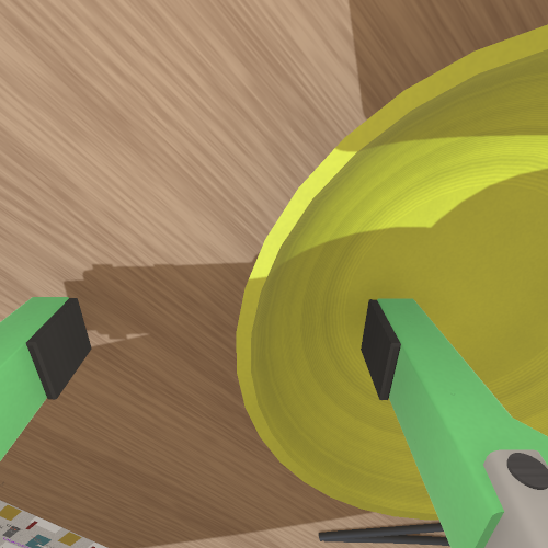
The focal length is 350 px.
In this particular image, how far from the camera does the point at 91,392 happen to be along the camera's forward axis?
0.354 ft

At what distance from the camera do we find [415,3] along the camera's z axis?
68mm

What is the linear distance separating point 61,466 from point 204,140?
124 millimetres

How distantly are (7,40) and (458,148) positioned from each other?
91 millimetres

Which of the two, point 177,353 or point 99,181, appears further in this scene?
point 177,353

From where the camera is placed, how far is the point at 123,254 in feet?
0.290

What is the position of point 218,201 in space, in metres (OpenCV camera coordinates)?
(-0.013, -0.017, 0.083)

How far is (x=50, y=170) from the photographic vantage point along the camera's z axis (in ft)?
0.259

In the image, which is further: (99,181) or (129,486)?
(129,486)

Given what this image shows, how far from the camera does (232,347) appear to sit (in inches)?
4.02

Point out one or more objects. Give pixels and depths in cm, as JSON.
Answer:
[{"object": "bowl", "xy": [435, 236], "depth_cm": 8.5}]

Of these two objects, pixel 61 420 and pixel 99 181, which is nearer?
pixel 99 181

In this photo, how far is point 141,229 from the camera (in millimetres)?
86

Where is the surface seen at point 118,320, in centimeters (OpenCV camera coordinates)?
(-4.3, 1.3, 9.7)

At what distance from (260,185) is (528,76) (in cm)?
5.2

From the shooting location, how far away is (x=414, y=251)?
0.282 feet

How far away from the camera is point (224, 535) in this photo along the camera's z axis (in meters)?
0.144

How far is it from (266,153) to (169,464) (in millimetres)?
111
